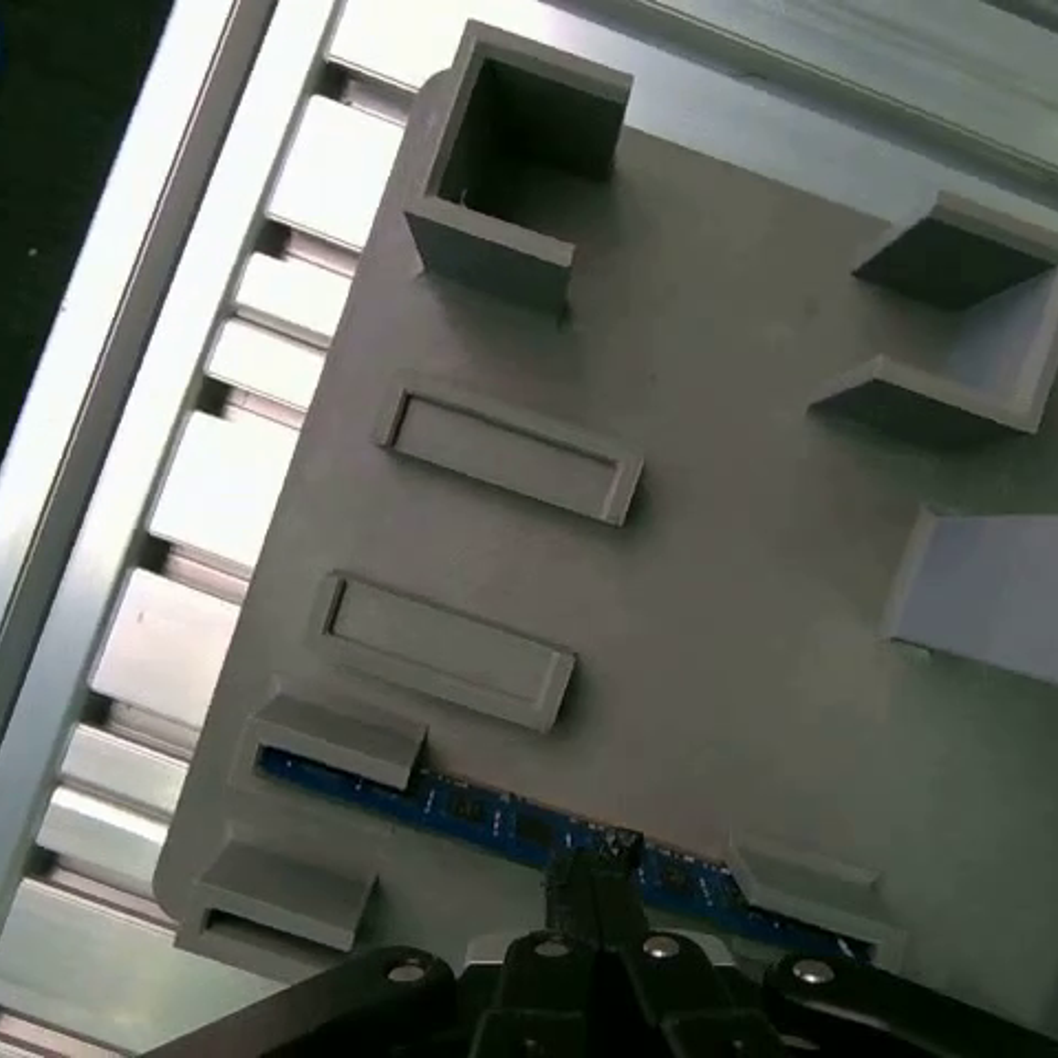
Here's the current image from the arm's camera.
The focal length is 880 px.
Input: Give me the longest visible dimension of the grey fixture block @ <549, 461>. Round it. Tell me briefly.
Output: The overall length of the grey fixture block @ <549, 461> works out to 6 cm.
Input: How wide is the grey fixture block @ <549, 461>, for grasping purposes? Round it. Tell me briefly.
Output: The breadth of the grey fixture block @ <549, 461> is about 2 cm.
Input: Checking: how far is the grey fixture block @ <549, 461> from my camera right now? Round it. Tell me briefly.
Output: Relative to the camera, the grey fixture block @ <549, 461> sits at a depth of 19 cm.
